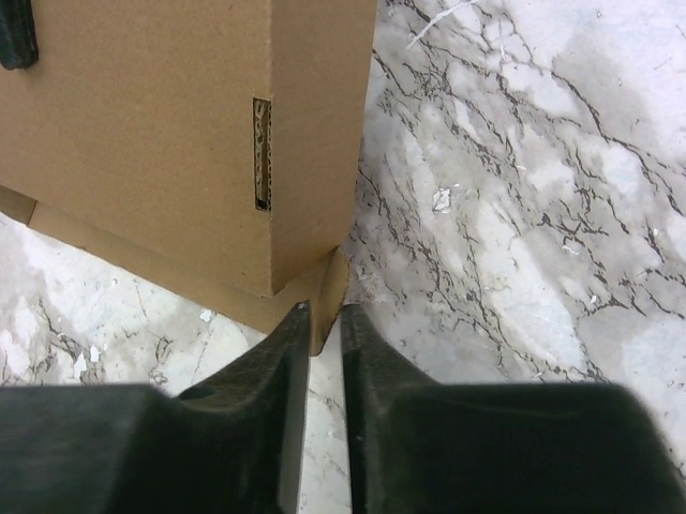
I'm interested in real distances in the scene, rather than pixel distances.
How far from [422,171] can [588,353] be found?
0.101 metres

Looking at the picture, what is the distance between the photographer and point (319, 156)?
0.123 metres

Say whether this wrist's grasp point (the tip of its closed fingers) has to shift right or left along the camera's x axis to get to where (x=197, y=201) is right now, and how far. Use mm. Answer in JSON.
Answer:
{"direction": "left", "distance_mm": 38}

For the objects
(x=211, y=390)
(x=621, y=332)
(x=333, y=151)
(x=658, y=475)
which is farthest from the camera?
(x=621, y=332)

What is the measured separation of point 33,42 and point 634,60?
0.723 ft

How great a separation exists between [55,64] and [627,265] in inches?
8.58

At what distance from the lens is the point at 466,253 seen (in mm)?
180

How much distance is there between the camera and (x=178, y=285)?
0.674ft

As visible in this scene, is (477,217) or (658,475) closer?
(658,475)

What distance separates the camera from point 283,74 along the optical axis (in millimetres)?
99

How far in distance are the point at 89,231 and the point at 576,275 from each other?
9.06 inches

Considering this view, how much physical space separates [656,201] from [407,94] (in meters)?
0.111

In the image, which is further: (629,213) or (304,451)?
(304,451)

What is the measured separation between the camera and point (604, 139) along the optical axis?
0.171 m

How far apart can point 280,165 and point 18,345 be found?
21.2 cm

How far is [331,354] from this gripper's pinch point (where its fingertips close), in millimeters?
48

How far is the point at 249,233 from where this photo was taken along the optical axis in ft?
0.401

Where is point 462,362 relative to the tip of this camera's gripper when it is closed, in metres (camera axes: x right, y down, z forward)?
(0.056, 0.025, 0.029)

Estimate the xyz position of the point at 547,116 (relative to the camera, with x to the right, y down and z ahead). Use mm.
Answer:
(85, -60, 176)

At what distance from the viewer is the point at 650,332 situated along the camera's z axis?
0.163 metres

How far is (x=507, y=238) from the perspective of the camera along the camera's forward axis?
17.7cm

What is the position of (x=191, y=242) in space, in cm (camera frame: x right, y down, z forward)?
(-5.0, -0.5, 13.6)

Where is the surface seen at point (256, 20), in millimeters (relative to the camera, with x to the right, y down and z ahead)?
(-19, -52, 91)

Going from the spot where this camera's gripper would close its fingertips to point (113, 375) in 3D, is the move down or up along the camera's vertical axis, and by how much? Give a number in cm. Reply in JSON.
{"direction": "down", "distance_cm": 4.1}

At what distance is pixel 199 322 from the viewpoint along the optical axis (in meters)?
0.205

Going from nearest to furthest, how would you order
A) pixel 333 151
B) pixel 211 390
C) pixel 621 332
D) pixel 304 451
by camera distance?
pixel 211 390 < pixel 333 151 < pixel 621 332 < pixel 304 451

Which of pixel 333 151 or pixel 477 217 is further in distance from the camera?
pixel 477 217
